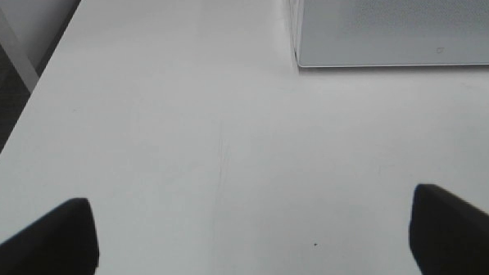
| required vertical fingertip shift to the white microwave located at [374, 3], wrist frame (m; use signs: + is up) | 0.033 |
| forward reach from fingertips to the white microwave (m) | 0.381 |
